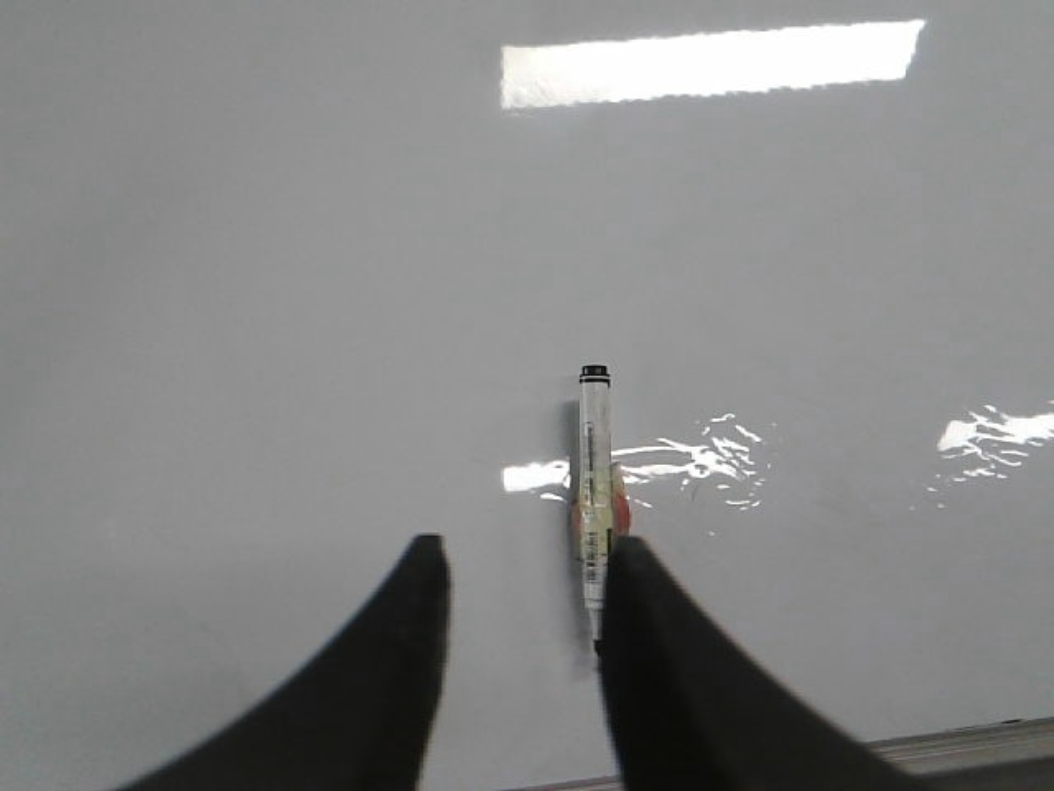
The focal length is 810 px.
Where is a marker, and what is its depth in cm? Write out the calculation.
Pixel: (595, 506)
Endpoints: (595, 365), (595, 646)
Apparent size = 646 - 365 = 281 px
Real size ≈ 13.6 cm
Distance = focal length · real size / apparent size = 810 · 13.6 / 281 = 39.2 cm
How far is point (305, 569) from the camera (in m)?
0.396
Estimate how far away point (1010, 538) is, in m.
0.428
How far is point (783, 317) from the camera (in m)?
0.441
